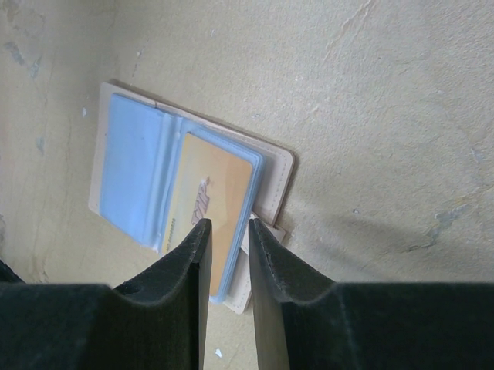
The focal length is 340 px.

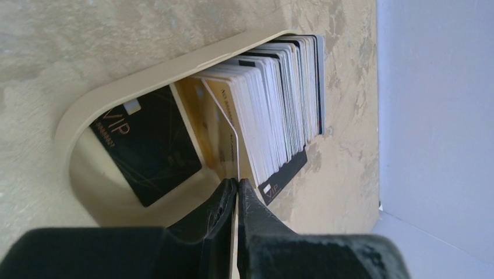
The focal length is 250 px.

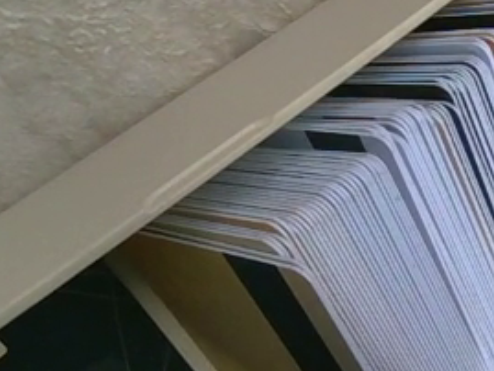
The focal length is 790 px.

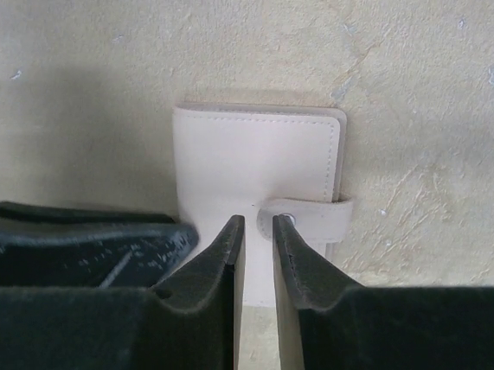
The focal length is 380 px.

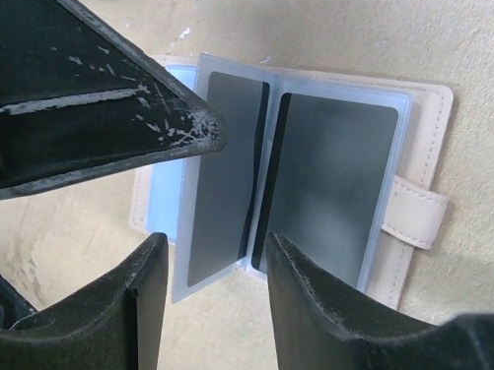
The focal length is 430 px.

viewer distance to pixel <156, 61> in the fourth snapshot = 17.1 cm
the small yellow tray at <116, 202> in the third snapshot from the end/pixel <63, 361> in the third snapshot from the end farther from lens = pixel <63, 361> in the third snapshot from the end
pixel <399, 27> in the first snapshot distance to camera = 14.0 cm
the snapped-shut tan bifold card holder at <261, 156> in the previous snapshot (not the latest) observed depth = 18.0 cm
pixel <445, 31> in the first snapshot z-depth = 13.2 cm
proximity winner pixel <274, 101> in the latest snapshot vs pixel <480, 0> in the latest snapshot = pixel <480, 0> in the latest snapshot
